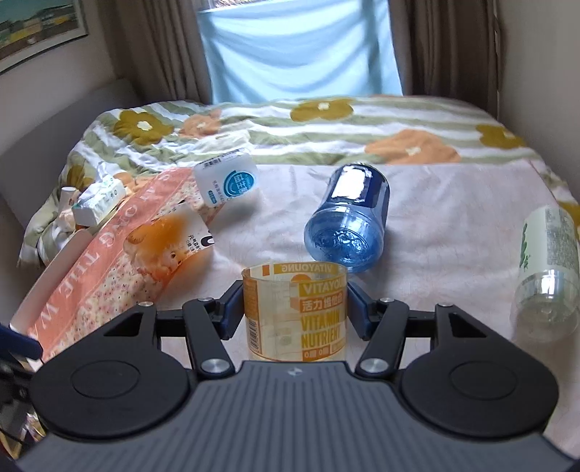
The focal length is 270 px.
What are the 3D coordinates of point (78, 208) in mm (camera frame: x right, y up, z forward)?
(-627, 41, 604)

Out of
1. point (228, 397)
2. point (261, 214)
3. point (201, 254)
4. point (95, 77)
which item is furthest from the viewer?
point (95, 77)

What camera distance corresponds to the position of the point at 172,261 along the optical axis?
0.242m

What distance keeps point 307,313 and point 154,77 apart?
5.714ft

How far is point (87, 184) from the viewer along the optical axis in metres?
0.821

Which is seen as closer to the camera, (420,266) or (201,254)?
(420,266)

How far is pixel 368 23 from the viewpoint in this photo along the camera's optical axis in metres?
1.103

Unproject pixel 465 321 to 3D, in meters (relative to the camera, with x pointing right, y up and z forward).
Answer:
(0.057, -0.033, 0.073)

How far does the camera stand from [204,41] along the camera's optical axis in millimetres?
1298

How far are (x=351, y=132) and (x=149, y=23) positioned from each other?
1.359m

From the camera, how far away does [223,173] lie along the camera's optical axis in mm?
308

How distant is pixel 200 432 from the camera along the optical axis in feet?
0.116

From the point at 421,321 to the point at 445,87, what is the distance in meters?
1.443

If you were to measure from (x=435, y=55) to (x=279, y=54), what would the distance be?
84.6 centimetres

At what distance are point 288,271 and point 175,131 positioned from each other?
4.183ft

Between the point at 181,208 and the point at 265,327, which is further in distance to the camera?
the point at 181,208

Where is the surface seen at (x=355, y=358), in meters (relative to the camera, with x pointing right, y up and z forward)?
(0.039, -0.087, 0.154)

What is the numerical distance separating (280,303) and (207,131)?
1.160 meters

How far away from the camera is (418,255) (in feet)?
0.746

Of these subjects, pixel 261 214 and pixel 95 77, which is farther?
pixel 95 77

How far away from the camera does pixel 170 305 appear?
232 millimetres

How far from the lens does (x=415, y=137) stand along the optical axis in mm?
757

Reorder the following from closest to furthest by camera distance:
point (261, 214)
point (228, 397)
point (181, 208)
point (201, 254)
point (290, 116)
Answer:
point (228, 397) < point (181, 208) < point (201, 254) < point (261, 214) < point (290, 116)
